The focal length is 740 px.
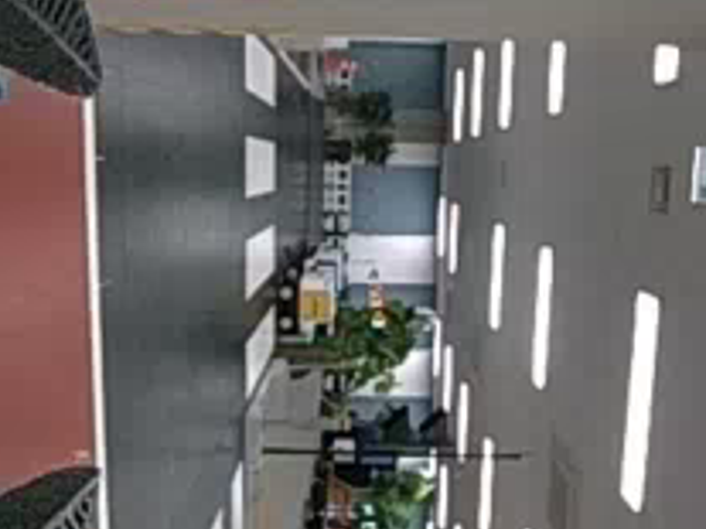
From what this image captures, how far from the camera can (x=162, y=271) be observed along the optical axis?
4.148 m

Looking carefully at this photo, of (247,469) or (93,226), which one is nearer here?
(93,226)

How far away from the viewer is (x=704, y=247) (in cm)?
343.6

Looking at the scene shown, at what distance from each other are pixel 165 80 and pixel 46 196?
5.548 ft

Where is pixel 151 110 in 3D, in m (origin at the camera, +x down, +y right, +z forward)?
(-0.793, -1.035, 3.898)

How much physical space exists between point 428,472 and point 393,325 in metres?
5.619

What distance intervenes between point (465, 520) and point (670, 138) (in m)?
7.845

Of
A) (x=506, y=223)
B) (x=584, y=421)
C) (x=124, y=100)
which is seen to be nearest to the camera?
(x=124, y=100)

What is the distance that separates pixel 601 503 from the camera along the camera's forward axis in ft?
15.885

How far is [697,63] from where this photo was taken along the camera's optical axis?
3582 mm

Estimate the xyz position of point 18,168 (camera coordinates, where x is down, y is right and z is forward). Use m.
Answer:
(-0.304, -1.063, 2.416)

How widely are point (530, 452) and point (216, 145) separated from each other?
4054mm

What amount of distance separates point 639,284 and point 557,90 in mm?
2560

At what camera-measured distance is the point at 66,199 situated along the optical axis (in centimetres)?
281.0

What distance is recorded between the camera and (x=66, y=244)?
2816 mm

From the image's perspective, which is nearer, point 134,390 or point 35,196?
point 35,196

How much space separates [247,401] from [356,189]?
6.106 m

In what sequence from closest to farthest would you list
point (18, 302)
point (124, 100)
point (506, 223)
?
point (18, 302) → point (124, 100) → point (506, 223)

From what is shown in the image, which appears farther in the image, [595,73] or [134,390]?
[595,73]

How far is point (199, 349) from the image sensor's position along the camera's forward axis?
5073mm

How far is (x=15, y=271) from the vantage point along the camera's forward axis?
2.407m

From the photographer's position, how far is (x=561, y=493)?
582.1cm

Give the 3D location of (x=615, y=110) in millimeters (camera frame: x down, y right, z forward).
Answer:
(-1016, 1743, 4820)
